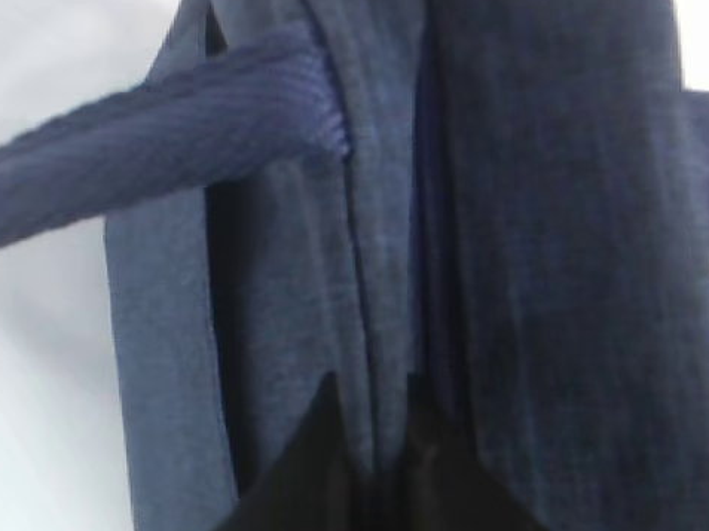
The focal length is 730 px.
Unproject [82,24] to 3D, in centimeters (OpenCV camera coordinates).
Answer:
(-10.6, -9.4, 28.5)

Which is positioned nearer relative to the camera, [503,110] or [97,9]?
[503,110]

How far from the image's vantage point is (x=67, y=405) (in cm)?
27.3

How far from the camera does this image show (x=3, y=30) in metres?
0.277

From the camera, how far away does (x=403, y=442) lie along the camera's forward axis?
0.095m

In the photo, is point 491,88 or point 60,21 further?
point 60,21

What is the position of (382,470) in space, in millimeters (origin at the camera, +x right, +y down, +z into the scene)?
(3, 25, 91)

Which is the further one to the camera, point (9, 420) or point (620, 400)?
point (9, 420)

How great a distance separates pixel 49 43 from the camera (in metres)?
0.281

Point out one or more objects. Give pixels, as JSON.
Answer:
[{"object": "handle strap", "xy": [109, 177]}]

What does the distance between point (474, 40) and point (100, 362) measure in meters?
0.205

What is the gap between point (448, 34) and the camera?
0.409 feet

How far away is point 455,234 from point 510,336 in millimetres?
20

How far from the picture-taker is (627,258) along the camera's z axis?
0.390 feet

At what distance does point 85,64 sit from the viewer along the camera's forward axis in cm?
28.3

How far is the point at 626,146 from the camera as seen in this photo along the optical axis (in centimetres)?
11.9
